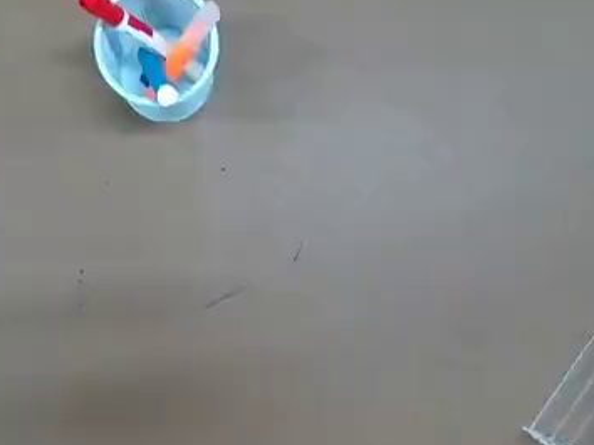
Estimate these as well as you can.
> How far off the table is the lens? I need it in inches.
It's 22.8 in up.
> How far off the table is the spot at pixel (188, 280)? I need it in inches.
Its height is 0.0 in.
